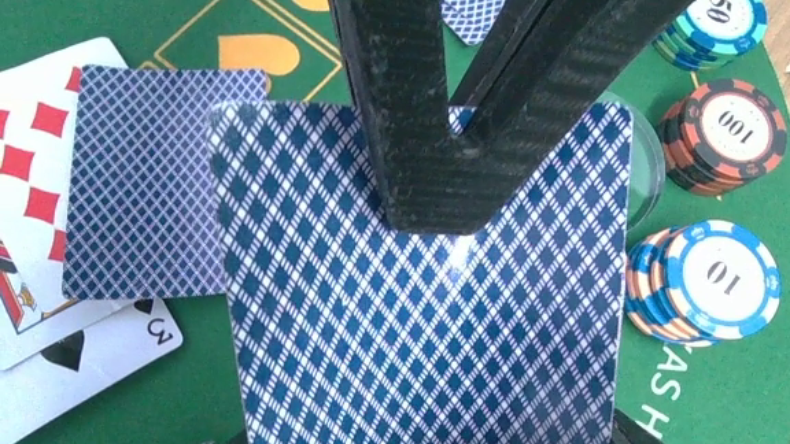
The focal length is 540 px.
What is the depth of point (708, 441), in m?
0.18
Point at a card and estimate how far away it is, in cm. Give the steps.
Position in the image: (80, 366)
Edge pixels: (61, 342), (93, 395)
Span in pixels = √((93 - 61)² + (395 - 342)²) = 62 px
Physical span ≈ 1.9 cm
Distance = focal length × physical span / span in pixels = 540 × 1.9 / 62 = 16.5 cm
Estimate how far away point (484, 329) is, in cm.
7.9
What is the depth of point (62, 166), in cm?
17.7
